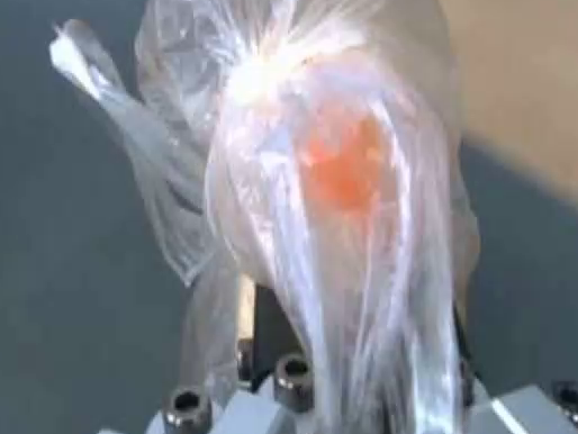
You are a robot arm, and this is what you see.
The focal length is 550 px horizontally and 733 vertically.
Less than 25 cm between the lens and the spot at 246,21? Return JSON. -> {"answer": true}
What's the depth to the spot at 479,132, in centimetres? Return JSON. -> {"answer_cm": 23.3}
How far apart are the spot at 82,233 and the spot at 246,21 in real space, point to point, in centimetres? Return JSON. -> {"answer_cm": 8.5}
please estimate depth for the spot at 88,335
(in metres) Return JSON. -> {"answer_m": 0.163}
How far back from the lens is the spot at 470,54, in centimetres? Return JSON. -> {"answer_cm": 26.3}
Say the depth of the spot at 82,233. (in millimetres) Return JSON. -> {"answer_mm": 183}
